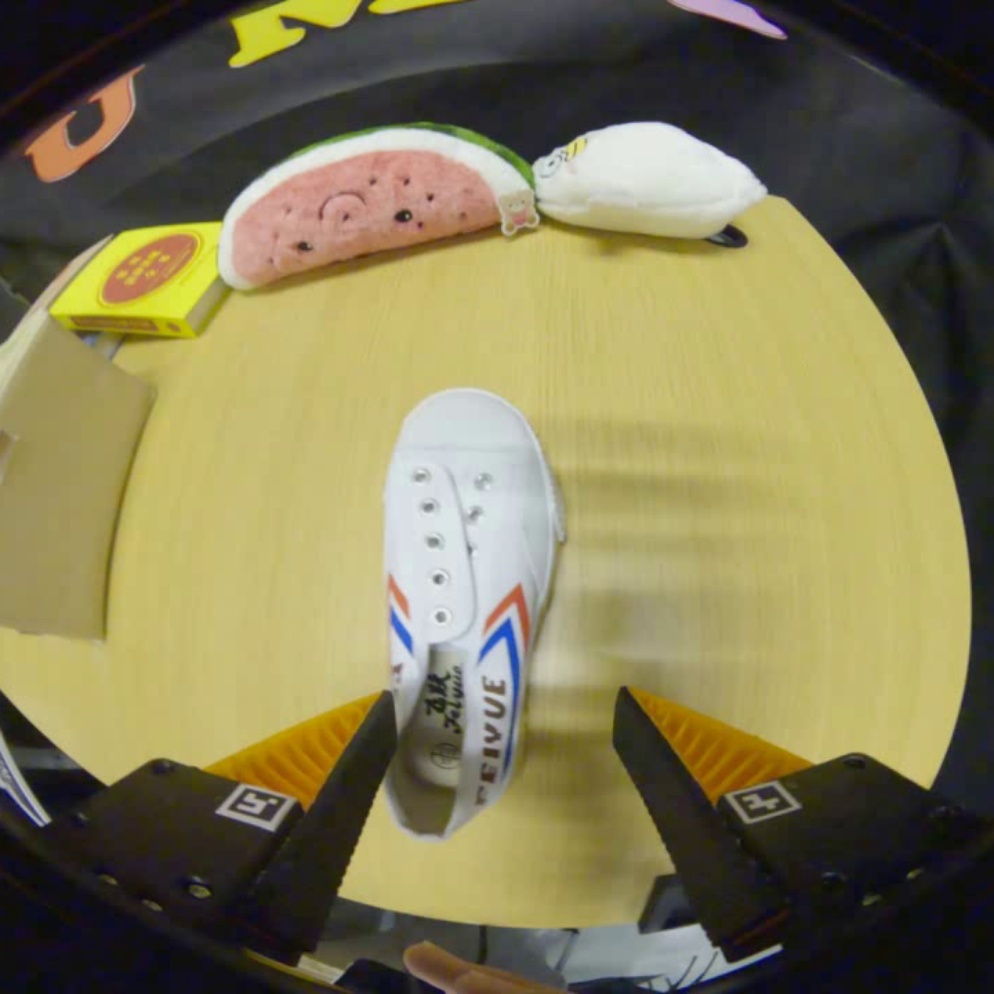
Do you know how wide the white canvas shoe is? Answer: 6.9 centimeters
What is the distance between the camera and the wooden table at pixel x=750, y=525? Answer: 21.7 centimeters
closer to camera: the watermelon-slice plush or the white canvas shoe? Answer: the white canvas shoe
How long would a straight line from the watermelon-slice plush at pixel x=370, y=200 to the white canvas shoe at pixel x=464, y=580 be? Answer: 34.1 centimeters
